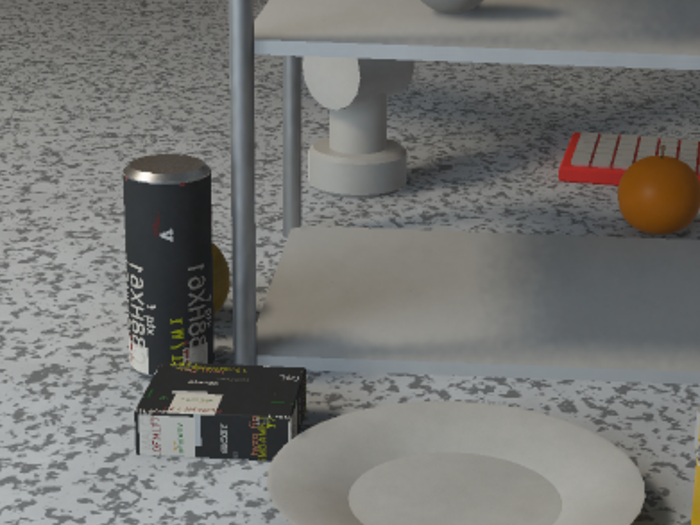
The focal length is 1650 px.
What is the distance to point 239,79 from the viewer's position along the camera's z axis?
99.2 cm

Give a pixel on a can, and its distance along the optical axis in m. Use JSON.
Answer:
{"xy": [169, 260], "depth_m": 1.009}

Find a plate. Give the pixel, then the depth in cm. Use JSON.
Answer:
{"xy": [455, 486], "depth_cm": 89.5}

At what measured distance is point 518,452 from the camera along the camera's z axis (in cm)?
92.9

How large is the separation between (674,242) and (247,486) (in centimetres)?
51.0

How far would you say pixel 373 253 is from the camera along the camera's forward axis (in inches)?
49.23

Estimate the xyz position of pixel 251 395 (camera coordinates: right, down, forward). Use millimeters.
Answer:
(-56, 76, 950)

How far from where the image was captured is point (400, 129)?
1640 mm

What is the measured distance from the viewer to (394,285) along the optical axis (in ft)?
3.881

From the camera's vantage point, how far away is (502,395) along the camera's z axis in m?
1.022

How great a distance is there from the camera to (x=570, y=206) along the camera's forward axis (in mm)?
1401

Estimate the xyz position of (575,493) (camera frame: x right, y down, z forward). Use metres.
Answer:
(0.121, 0.124, 0.880)

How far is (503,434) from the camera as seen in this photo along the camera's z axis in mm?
942
